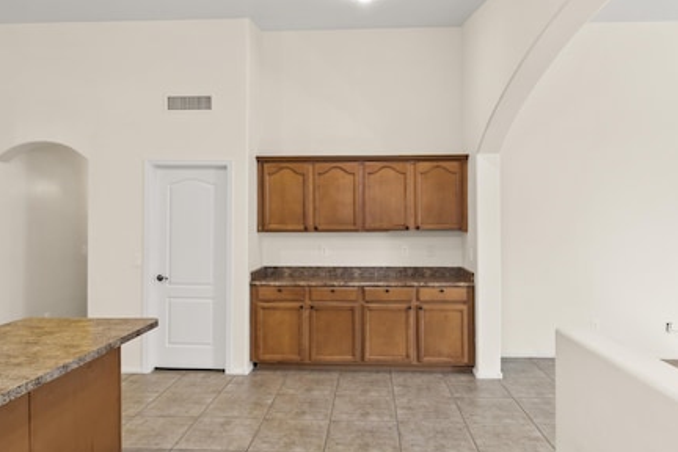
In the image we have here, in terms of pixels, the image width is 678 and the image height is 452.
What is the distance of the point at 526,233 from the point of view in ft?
19.4

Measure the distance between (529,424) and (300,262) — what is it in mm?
3070

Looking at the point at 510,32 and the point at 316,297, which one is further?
the point at 316,297

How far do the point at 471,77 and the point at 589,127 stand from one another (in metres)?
1.44

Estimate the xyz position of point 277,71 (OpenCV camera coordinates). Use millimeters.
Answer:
(-704, -1757, 6222)

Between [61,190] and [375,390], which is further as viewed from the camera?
[61,190]

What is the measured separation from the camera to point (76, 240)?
711 centimetres

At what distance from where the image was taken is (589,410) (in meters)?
2.51

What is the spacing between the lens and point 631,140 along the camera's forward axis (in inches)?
229

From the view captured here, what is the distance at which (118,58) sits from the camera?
5.69 metres

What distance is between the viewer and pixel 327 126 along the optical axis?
6.19 m

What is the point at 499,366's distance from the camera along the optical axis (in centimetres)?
540

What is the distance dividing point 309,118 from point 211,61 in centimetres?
123

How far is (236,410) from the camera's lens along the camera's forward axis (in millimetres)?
4450

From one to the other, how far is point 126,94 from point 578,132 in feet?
15.8

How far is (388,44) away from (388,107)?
2.30 ft

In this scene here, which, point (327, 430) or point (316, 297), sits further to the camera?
point (316, 297)

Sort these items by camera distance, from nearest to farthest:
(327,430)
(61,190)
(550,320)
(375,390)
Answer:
(327,430)
(375,390)
(550,320)
(61,190)

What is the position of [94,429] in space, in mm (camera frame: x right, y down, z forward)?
(-1404, 1172, 3091)

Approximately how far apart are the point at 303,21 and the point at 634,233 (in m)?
4.24

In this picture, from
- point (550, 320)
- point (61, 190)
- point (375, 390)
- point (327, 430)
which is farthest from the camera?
point (61, 190)

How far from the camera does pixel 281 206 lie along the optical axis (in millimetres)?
5906

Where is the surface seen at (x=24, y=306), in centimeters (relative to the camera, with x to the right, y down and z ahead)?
(-368, 95, 635)
